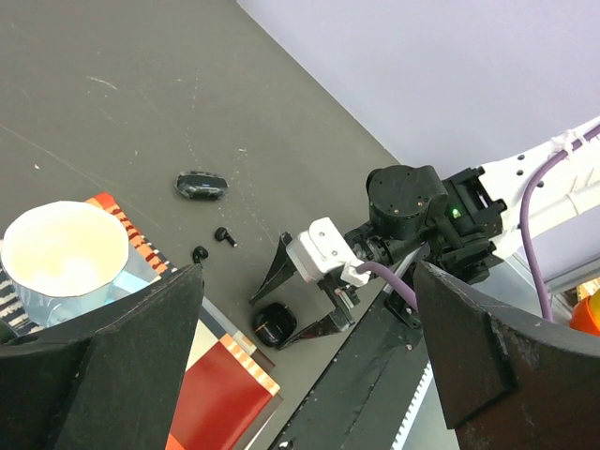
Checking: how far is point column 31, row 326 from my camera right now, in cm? Estimated at 32.7 cm.
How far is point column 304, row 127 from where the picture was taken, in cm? It's about 70.1 cm away.
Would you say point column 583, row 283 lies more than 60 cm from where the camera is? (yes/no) Yes.
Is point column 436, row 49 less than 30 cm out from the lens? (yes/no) No.
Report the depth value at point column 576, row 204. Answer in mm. I'd estimate 417 mm.
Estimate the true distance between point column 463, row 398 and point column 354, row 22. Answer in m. Around 0.834 m.
